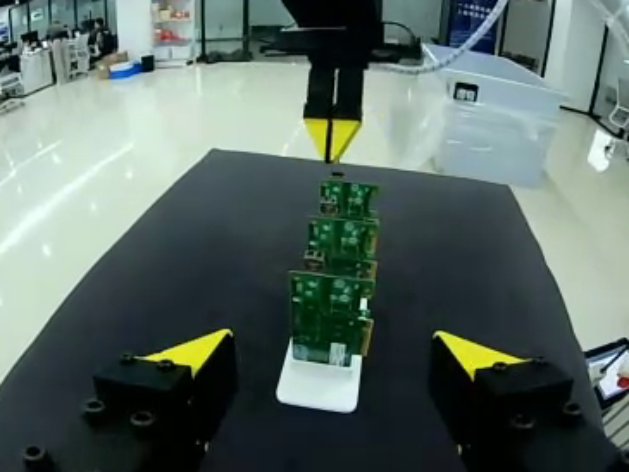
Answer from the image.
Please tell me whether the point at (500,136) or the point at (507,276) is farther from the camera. The point at (500,136).
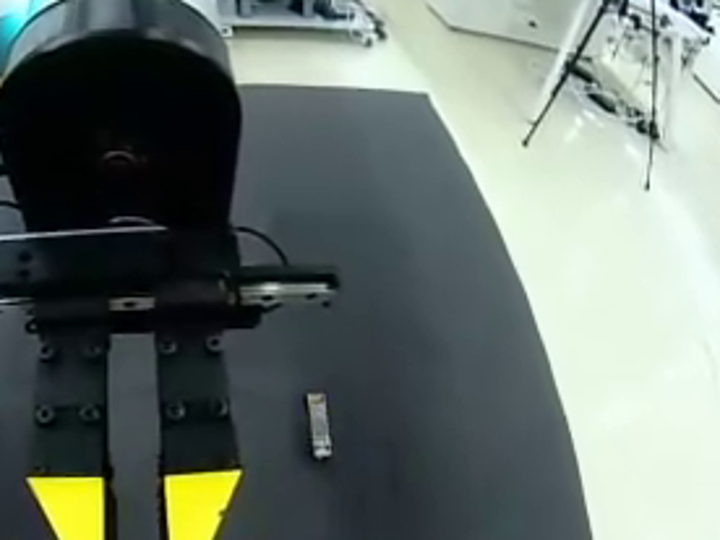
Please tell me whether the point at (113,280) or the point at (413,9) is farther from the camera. The point at (413,9).
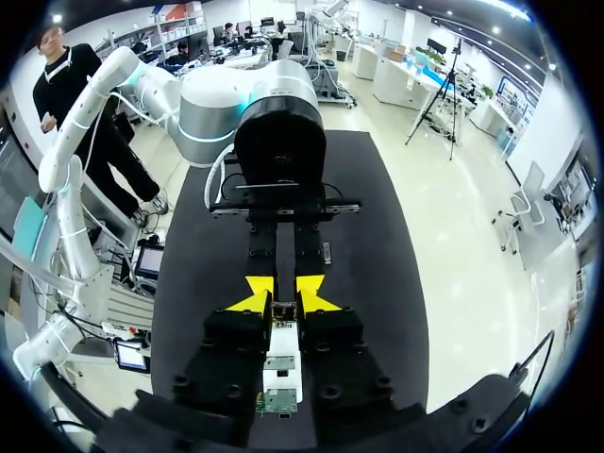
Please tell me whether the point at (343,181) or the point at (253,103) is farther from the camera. The point at (343,181).
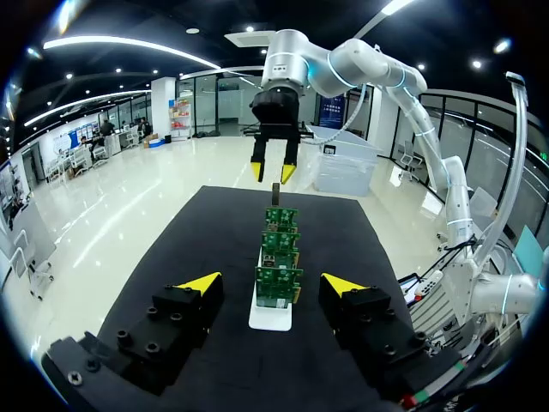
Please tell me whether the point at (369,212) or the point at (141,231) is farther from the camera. The point at (369,212).
